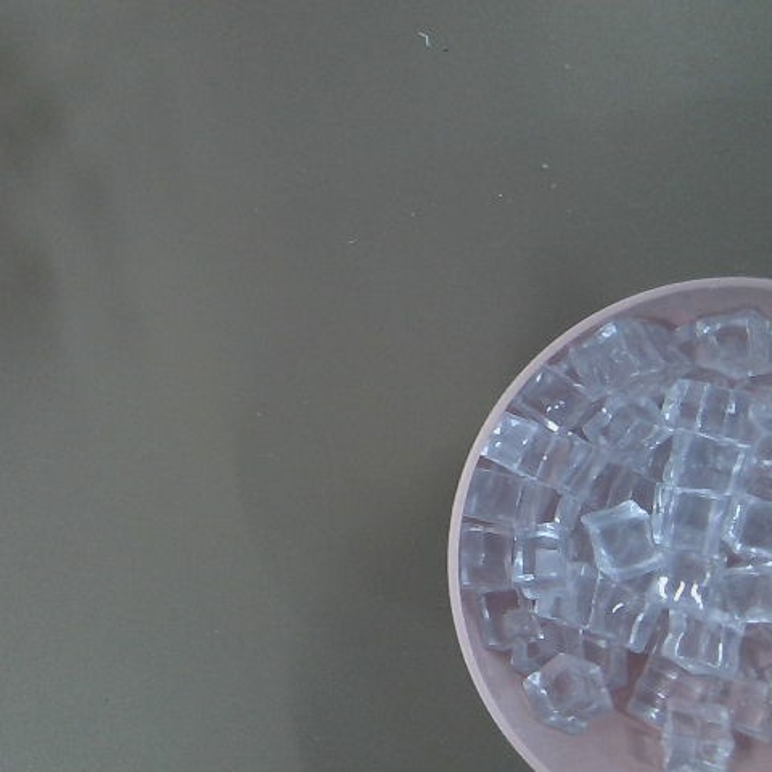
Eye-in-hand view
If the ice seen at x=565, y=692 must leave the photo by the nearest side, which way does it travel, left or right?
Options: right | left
right
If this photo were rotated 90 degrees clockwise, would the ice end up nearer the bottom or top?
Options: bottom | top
bottom
